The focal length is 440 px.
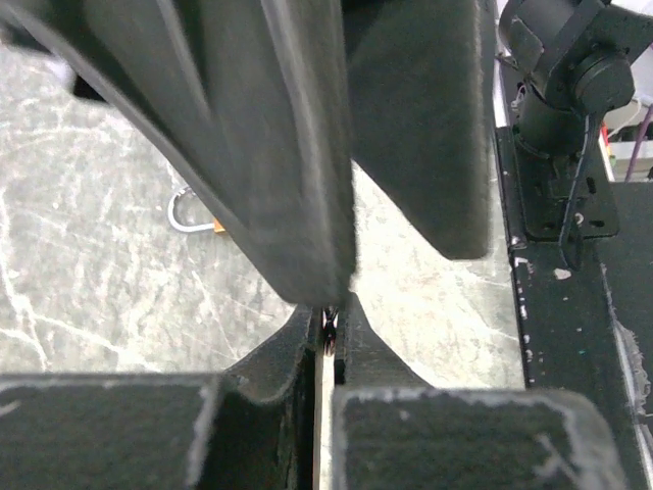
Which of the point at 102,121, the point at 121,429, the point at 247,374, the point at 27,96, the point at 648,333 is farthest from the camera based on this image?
the point at 27,96

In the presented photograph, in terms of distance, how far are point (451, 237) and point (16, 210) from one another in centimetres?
49.9

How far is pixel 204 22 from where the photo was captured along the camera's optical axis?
7.2 centimetres

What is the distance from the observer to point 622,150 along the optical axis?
1.175 feet

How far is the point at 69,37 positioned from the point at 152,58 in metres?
0.017

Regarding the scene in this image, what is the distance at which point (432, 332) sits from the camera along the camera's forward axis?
12.78 inches

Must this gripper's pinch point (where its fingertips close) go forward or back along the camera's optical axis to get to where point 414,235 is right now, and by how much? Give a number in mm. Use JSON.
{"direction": "forward", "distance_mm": 214}

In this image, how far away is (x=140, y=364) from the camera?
362 millimetres

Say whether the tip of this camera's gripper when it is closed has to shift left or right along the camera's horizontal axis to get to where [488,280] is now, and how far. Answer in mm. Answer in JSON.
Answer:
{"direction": "right", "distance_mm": 122}

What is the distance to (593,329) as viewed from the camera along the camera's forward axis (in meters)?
0.299

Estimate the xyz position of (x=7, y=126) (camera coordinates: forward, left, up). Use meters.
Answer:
(0.540, 0.375, 0.140)

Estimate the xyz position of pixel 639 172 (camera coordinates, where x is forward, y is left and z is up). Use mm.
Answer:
(345, -258, 60)

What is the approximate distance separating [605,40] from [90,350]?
0.437 meters

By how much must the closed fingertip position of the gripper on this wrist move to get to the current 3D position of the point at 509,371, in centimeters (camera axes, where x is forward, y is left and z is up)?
(15.1, -12.6, -7.0)

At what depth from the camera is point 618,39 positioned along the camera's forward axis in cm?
24.7

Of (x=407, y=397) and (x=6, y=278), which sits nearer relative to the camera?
(x=407, y=397)

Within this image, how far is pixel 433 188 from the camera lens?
0.123 meters

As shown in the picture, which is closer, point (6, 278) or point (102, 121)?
point (6, 278)

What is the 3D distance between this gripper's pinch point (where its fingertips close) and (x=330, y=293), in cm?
8.5

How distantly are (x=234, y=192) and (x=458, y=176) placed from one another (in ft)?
0.227

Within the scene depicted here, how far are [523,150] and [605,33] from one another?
131 mm

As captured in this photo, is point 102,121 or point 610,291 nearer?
point 610,291

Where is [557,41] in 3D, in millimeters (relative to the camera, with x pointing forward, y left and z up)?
(256, -140, 123)

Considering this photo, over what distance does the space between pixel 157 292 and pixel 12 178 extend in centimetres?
24.8

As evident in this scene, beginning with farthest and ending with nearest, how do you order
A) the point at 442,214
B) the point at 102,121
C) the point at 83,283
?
the point at 102,121 > the point at 83,283 > the point at 442,214

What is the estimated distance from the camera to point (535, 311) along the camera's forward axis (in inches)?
12.35

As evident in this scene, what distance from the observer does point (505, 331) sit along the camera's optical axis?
1.027 ft
